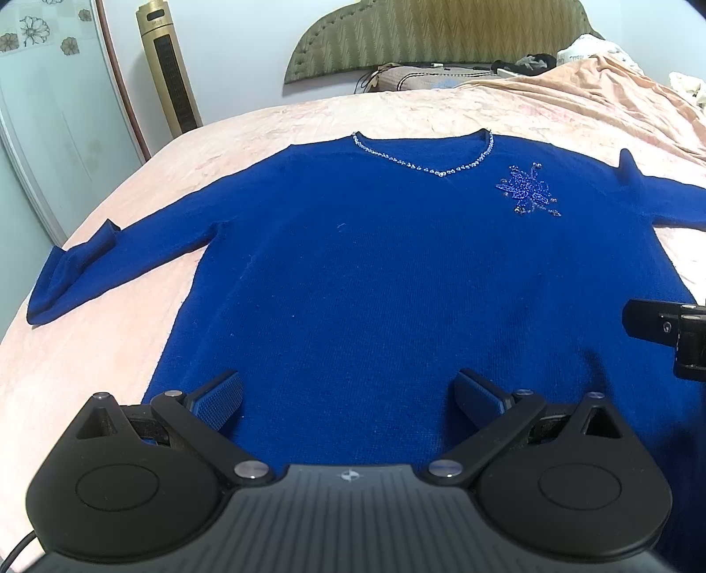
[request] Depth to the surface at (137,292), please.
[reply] ~25.3 centimeters
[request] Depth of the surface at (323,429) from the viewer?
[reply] ~13.6 centimeters
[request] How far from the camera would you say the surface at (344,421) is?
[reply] ~14.0 centimeters
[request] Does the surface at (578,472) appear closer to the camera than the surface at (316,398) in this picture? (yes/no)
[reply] yes
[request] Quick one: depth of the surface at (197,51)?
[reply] ~103.2 centimeters
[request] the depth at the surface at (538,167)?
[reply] ~29.5 centimeters
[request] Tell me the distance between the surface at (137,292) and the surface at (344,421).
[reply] ~22.8 centimeters
